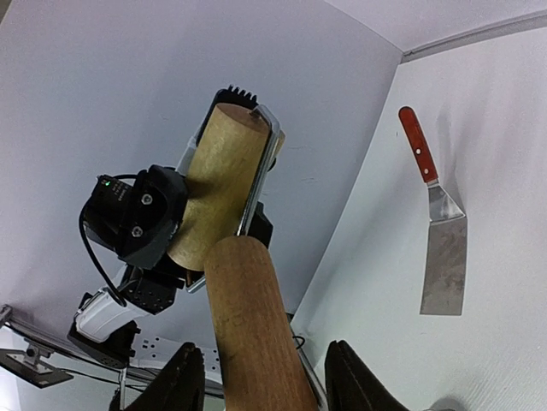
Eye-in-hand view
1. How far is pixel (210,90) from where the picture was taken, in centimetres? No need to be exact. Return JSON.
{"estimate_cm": 57}
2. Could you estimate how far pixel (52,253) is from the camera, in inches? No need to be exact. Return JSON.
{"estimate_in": 22}
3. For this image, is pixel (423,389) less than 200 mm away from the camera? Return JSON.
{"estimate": false}
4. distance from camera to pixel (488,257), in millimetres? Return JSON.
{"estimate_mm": 288}
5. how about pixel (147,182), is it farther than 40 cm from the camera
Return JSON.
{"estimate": false}
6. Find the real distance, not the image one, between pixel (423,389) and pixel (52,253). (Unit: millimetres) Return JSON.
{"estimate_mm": 769}
